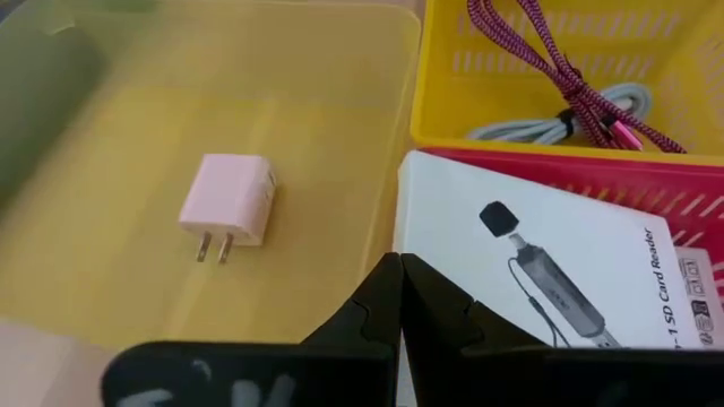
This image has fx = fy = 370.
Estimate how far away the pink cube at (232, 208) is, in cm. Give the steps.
True size ≈ 4.2 cm
Endpoints: (187, 196), (267, 218)
Size in the image = √((267 − 187)² + (218 − 196)²) = 83 px
Depth = focal length × true size / size in the image = 370 × 4.2 / 83 = 18.7 cm
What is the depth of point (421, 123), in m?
0.165
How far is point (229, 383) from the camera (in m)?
0.036
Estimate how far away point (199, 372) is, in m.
0.036
